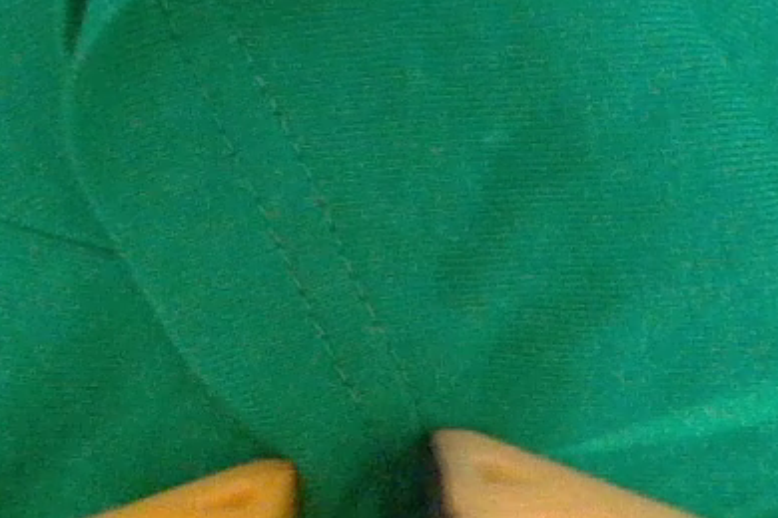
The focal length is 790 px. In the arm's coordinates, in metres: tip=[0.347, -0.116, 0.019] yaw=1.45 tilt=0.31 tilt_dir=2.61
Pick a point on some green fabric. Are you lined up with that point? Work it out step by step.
Green fabric: at (314, 88)
Spot straight below the gripper: (360, 472)
Error right in the image ~ -0.005 m
Error up in the image ~ 0.046 m
Image right, in the arm's axes = (cos(yaw), sin(yaw)) = (cos(1.45), sin(1.45)) = (0.121, 0.993)
Image up, in the arm's axes = (-sin(yaw), cos(yaw)) = (-0.993, 0.121)
Move = error right * image right + error up * image up = -0.005 * (0.121, 0.993) + 0.046 * (-0.993, 0.121) = (-0.046, 0.001) m
New position = tip + move = (0.347, -0.116) + (-0.046, 0.001) = (0.301, -0.115) m
Length of the move = sqrt((-0.046)**2 + 0.001**2) = 0.046 m
Lined up (within 0.02 m)? 0.046 >= 0.02, so no
